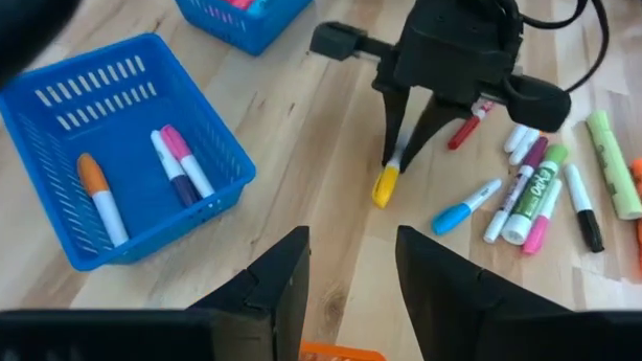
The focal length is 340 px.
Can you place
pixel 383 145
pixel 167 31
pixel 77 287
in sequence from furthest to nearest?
pixel 167 31 > pixel 383 145 > pixel 77 287

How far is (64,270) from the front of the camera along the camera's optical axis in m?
0.228

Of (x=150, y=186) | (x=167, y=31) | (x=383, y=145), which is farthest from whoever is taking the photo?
(x=167, y=31)

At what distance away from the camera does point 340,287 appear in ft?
0.812

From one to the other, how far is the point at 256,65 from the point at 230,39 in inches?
1.46

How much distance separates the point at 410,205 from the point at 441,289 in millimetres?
218

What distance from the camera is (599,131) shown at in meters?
0.341

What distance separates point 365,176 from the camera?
0.963 ft

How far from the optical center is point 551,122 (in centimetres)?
22.7

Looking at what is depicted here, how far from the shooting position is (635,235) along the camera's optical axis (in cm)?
30.1

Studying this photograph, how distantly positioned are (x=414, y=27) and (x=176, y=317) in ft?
0.657

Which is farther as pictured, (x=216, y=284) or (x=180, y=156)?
(x=180, y=156)

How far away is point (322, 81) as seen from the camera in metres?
0.338

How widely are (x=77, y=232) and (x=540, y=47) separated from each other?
0.502m

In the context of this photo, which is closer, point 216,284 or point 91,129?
point 216,284

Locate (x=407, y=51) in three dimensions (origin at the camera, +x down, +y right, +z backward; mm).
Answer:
(-75, 50, -197)

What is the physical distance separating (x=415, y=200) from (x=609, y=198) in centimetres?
19.7

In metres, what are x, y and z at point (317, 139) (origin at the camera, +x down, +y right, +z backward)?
(-0.036, -0.003, -0.305)

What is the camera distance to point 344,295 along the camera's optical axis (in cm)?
24.5

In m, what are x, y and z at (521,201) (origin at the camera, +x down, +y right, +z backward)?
(0.018, 0.171, -0.286)

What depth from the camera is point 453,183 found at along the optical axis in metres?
0.302

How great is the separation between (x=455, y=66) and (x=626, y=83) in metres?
0.363

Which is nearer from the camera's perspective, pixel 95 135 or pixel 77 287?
pixel 77 287
